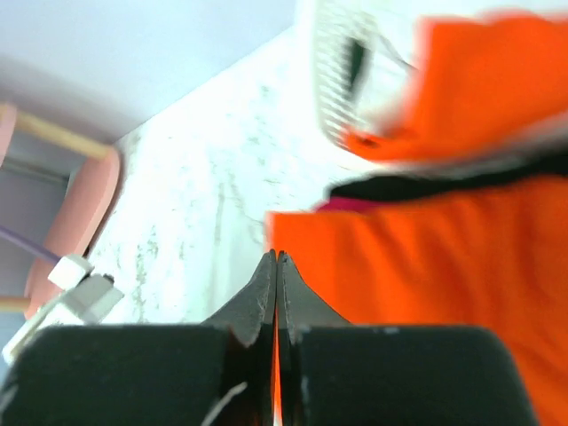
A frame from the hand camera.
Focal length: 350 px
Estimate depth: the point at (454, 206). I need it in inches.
7.5 in
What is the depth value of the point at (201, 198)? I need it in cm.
46.8 cm
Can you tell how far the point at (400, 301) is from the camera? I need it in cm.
18.4 cm
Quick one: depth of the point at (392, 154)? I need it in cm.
18.7 cm
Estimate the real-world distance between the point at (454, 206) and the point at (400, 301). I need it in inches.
2.4 in
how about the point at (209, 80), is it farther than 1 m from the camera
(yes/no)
no
